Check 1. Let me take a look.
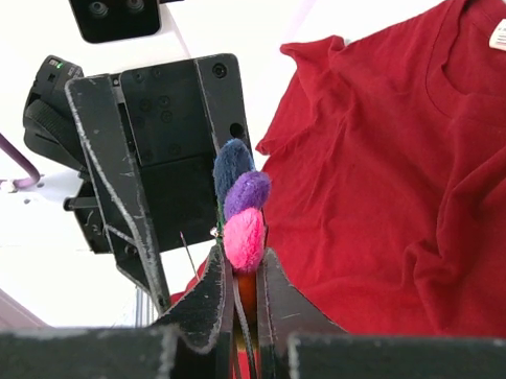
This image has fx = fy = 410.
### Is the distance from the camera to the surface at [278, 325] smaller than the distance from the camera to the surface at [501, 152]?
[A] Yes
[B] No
[A] Yes

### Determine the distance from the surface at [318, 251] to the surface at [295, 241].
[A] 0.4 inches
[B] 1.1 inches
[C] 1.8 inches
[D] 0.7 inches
[C] 1.8 inches

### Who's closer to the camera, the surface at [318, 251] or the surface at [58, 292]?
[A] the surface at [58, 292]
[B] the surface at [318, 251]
[B] the surface at [318, 251]

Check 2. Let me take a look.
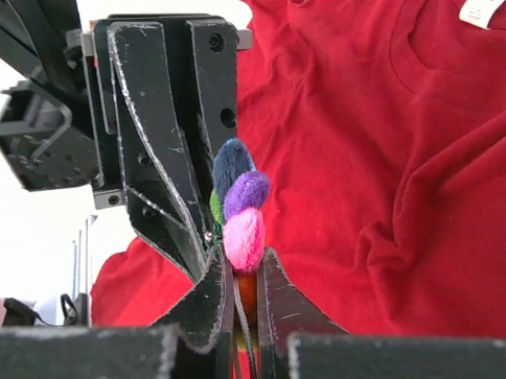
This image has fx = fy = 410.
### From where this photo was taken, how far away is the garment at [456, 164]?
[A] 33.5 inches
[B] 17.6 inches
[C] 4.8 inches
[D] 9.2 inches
[D] 9.2 inches

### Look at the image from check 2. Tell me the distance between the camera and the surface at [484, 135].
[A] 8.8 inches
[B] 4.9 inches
[A] 8.8 inches

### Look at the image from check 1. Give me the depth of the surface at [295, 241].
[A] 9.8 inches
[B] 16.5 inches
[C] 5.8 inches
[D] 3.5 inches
[B] 16.5 inches

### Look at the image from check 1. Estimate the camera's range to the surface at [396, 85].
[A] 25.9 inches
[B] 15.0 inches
[B] 15.0 inches

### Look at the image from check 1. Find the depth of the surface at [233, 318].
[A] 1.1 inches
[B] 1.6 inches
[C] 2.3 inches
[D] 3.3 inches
[D] 3.3 inches

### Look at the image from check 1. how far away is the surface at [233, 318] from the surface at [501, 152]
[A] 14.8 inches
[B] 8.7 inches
[B] 8.7 inches

